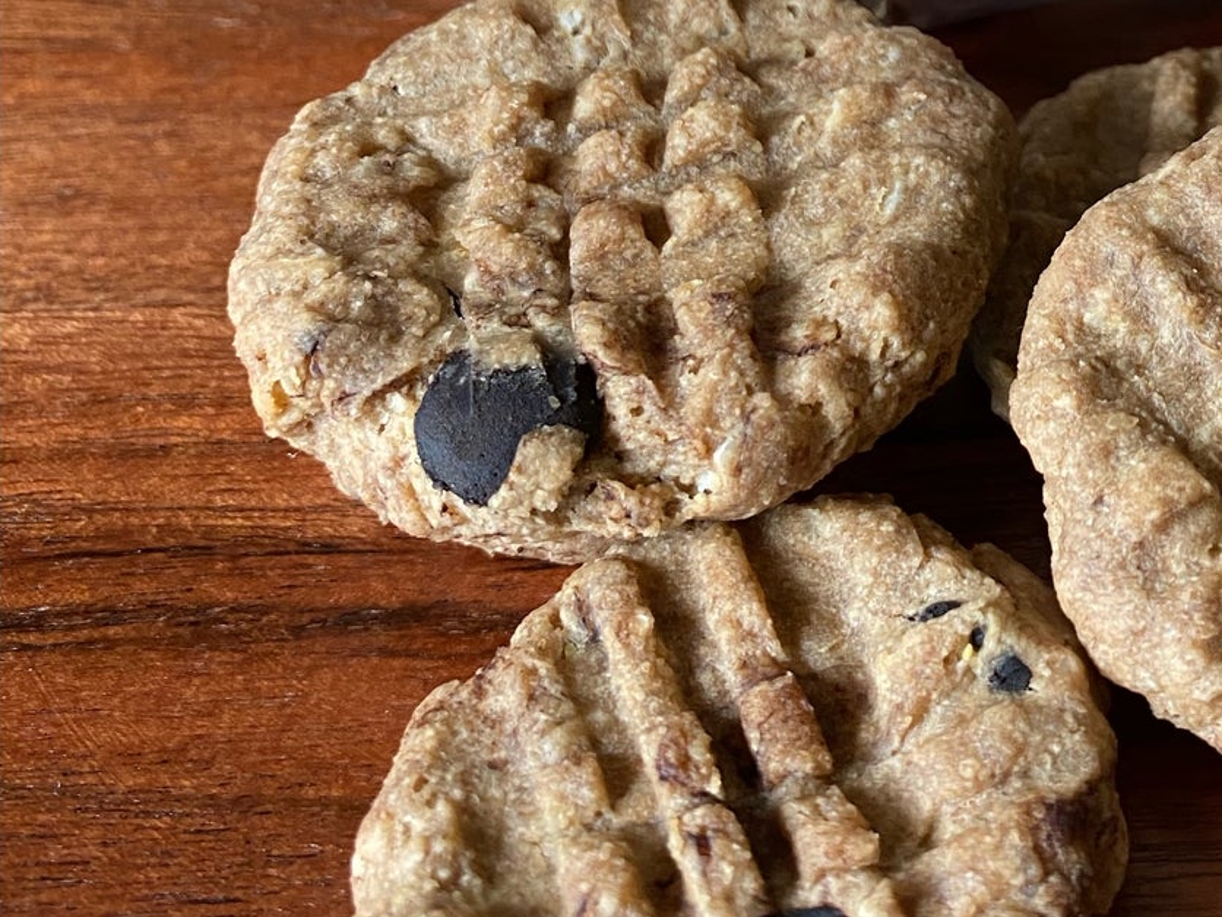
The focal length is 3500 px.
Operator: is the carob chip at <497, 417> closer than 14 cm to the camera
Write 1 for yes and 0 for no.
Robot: 0
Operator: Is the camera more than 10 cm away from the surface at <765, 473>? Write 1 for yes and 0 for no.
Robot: 1
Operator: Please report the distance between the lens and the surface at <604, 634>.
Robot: About 26.6 cm from the camera.
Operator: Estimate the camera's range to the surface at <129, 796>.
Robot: The depth is 27.1 cm.
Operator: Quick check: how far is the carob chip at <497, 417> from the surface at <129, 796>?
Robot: Approximately 4.1 cm.
